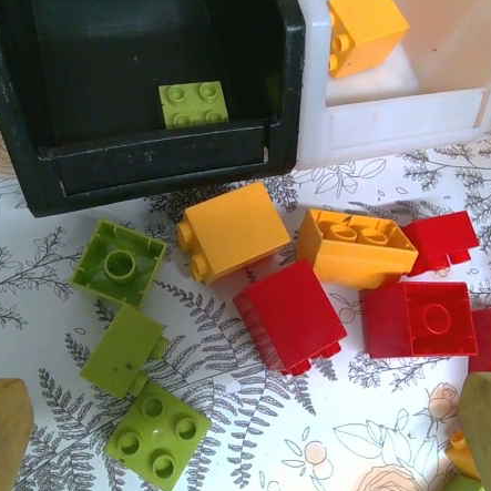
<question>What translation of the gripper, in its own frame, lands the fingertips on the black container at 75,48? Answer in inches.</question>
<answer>3.5 in to the left, 2.5 in up, 7.3 in forward</answer>
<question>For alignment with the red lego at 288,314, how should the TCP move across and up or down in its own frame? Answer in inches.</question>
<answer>0.8 in to the right, 1.5 in down</answer>
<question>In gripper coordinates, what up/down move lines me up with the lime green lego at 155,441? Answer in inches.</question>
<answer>3.0 in down</answer>
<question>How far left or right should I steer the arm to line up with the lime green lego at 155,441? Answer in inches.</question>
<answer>1.3 in to the left</answer>
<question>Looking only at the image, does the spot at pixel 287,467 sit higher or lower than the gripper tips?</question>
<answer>Lower</answer>
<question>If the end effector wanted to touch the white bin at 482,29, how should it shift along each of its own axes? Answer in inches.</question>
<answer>5.0 in to the right, 2.9 in up, 7.1 in forward</answer>
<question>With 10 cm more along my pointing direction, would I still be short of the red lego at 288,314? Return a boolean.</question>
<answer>False</answer>
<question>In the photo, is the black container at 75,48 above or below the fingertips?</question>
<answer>Above</answer>
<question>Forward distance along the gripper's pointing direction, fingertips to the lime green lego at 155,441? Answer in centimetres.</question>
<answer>Around 4.8 cm</answer>
